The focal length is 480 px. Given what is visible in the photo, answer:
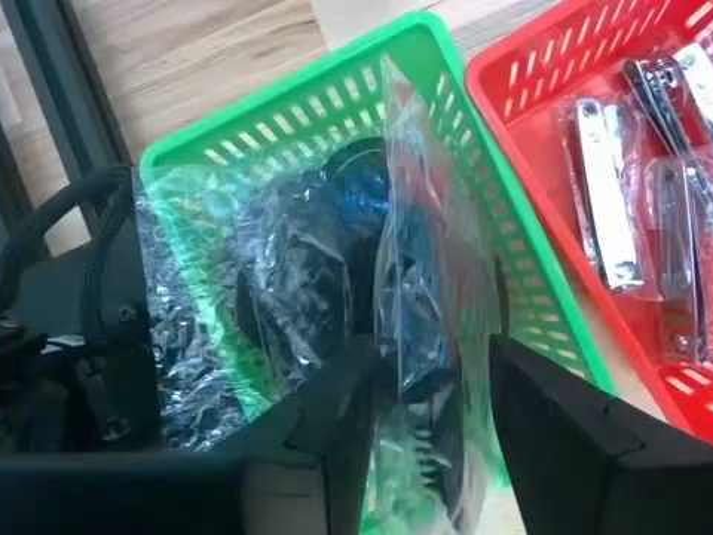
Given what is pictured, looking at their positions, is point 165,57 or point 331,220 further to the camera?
point 165,57

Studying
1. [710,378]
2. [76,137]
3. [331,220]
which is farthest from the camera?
[76,137]

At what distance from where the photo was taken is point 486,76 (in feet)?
0.510

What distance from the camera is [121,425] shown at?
0.540 feet

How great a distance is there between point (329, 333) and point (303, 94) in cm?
8.0

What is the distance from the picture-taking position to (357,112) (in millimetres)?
174

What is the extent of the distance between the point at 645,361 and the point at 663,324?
0.053 m

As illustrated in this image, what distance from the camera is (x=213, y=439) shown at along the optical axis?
16.4 centimetres

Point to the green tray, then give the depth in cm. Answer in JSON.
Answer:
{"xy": [287, 103], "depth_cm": 16.4}

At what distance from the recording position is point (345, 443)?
0.067 m

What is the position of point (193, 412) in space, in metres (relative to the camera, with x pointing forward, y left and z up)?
(0.165, 0.054, -0.048)

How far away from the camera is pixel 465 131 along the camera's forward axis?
16.1cm

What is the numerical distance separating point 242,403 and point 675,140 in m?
0.192

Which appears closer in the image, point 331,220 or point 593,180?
point 331,220

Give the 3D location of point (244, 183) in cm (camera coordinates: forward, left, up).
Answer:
(16.4, 3.7, 2.8)

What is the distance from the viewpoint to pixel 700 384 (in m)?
0.171

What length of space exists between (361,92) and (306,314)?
79mm

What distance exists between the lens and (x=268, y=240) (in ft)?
0.506
